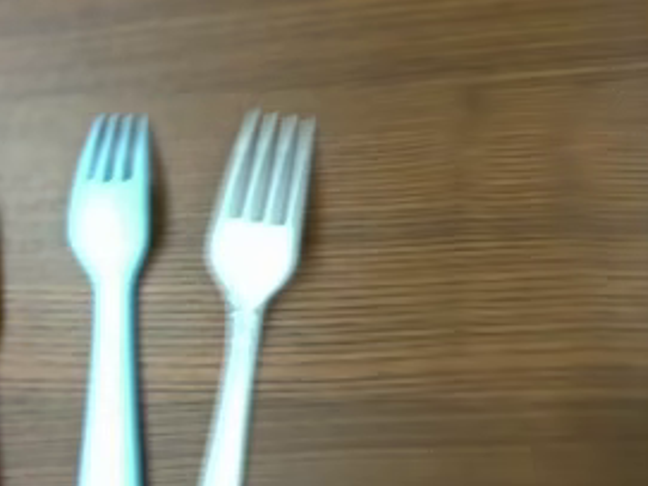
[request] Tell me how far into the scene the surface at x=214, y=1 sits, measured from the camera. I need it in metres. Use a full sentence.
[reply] Relative to the camera, the surface at x=214, y=1 sits at a depth of 0.262 m.
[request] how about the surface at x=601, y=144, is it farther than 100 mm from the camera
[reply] Yes
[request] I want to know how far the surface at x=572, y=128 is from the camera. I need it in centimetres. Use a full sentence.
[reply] From the lens, the surface at x=572, y=128 is about 24.7 cm away.
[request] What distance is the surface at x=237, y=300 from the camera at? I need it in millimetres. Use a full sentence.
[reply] The surface at x=237, y=300 lies at roughly 255 mm from the camera.
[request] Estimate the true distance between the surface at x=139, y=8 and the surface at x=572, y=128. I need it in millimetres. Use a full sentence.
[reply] The distance from the surface at x=139, y=8 to the surface at x=572, y=128 is 149 mm.
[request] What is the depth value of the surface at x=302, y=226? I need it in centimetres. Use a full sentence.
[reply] From the viewpoint of this photo, the surface at x=302, y=226 is 25.6 cm away.
